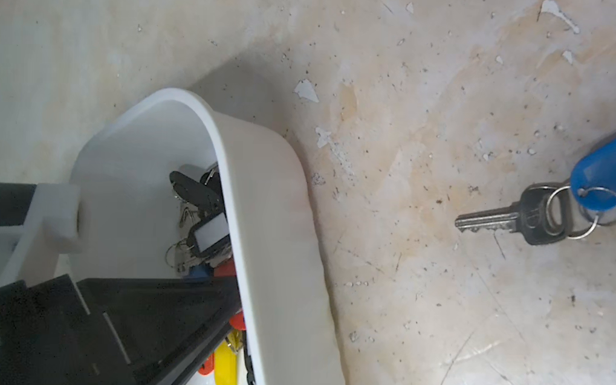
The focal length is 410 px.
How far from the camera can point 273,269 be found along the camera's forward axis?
19.7 cm

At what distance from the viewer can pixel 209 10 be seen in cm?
31.1

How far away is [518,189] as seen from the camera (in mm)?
165

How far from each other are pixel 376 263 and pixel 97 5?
0.346m

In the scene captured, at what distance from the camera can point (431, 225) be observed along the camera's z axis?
7.60 inches

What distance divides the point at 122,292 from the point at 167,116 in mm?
87

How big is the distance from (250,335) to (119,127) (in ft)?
0.465

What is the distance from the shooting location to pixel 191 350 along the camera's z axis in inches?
8.44

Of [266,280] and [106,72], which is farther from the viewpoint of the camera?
[106,72]

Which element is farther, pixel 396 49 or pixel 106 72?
pixel 106 72

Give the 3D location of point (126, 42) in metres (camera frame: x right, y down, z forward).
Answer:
(-0.140, -0.112, 0.384)

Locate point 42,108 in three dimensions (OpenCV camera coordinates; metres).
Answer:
(-0.259, -0.076, 0.493)

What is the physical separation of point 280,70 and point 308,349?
6.13 inches

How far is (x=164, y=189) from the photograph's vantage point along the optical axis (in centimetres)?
31.6

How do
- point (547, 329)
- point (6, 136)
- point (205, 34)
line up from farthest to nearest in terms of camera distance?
point (6, 136) → point (205, 34) → point (547, 329)

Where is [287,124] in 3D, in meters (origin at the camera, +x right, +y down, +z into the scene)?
(-0.009, -0.038, 0.261)

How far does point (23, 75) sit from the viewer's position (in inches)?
20.58

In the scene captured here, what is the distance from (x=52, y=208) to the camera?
0.244 m

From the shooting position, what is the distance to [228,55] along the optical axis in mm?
298

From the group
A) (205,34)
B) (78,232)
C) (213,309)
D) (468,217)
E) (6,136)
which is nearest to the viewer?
(468,217)

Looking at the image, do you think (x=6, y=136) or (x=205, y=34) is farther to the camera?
(x=6, y=136)

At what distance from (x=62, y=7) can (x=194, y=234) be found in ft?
0.962

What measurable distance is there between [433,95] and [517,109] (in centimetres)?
4.2
